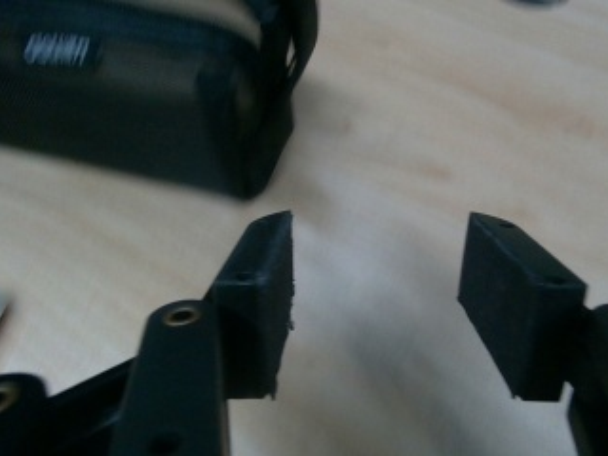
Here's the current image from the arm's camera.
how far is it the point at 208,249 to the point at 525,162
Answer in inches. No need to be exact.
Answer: 5
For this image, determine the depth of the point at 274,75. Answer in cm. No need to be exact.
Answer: 15
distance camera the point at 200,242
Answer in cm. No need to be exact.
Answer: 16
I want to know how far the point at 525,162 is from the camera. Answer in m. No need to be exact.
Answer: 0.17
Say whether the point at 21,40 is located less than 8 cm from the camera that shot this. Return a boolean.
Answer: false
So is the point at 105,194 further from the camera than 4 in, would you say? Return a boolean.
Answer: true
